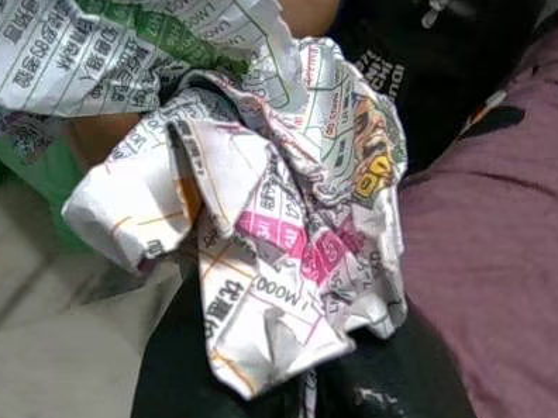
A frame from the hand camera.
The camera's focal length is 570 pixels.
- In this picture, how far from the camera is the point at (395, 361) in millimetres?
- 66 millimetres from the camera.
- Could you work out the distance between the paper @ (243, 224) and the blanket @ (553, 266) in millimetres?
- My estimate is 610 millimetres.
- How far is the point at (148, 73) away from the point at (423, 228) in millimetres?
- About 597 millimetres apart.
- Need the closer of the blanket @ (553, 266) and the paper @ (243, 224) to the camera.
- Going with the paper.
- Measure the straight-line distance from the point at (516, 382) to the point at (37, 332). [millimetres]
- About 728 millimetres, straight-line.
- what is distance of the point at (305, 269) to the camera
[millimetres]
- Estimated at 69 millimetres.
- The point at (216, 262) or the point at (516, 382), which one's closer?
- The point at (216, 262) is closer to the camera.
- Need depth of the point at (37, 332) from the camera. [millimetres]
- Its depth is about 925 millimetres.
